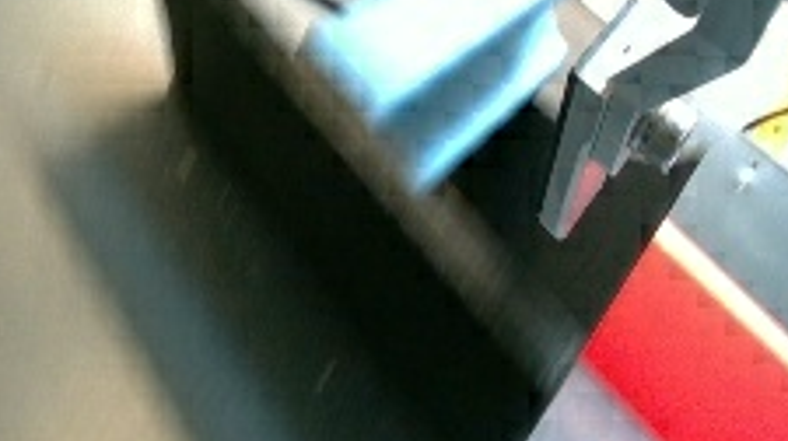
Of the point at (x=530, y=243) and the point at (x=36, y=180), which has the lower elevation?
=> point at (x=36, y=180)
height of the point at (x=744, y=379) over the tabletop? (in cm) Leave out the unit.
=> 3.5
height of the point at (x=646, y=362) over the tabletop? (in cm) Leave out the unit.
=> 1.6
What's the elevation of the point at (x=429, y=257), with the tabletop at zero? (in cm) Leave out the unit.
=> 3.2
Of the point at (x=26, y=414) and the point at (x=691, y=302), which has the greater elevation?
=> point at (x=691, y=302)
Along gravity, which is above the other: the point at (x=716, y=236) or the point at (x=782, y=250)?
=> point at (x=782, y=250)
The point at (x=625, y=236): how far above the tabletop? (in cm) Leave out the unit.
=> 4.6
